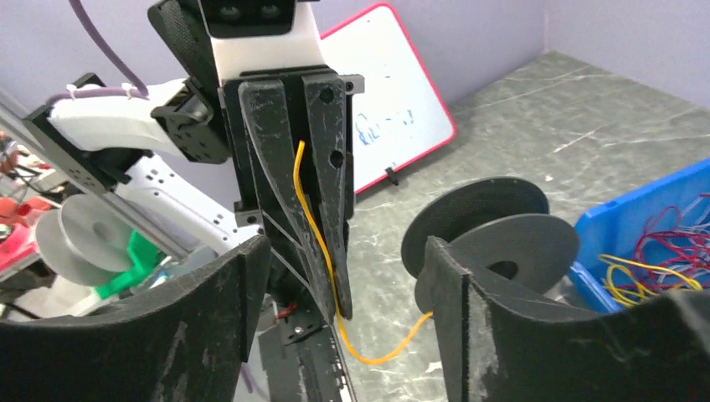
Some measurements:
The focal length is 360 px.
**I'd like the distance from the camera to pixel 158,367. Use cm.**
Roughly 6.9 centimeters

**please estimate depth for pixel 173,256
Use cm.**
Roughly 83.8 centimeters

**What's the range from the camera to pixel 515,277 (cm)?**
Roughly 43.7 centimeters

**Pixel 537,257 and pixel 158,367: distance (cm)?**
Roughly 42.2 centimeters

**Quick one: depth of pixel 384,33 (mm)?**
Roughly 701 millimeters

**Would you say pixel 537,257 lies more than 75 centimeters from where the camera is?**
No

